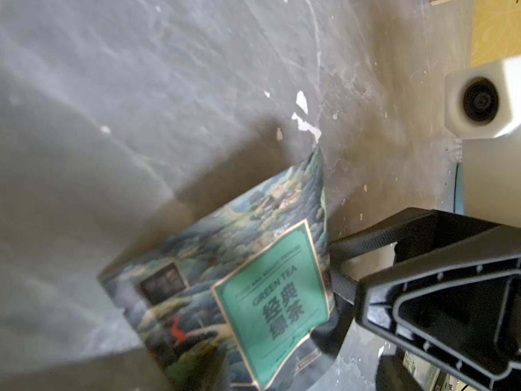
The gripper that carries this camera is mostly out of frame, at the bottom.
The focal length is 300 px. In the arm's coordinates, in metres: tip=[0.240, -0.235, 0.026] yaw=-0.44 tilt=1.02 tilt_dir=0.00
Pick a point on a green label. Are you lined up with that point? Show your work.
Green label: pixel (269, 309)
Where the gripper would land if lowered vertically: (250, 351)
Offset right in the image ≈ 0.009 m
Offset up in the image ≈ 0.012 m
Image right, in the arm's axes = (cos(yaw), sin(yaw)) = (cos(-0.44), sin(-0.44)) = (0.905, -0.426)
Image up, in the arm's axes = (-sin(yaw), cos(yaw)) = (0.426, 0.905)
Move = offset right × image right + offset up × image up = 0.009 × (0.905, -0.426) + 0.012 × (0.426, 0.905) = (0.013, 0.007) m
Target = tip + move = (0.240, -0.235) + (0.013, 0.007) = (0.253, -0.228) m
Length of the move = √(0.013² + 0.007²) = 0.015 m
Lined up (within 0.02 m)? 0.015 < 0.02, so yes
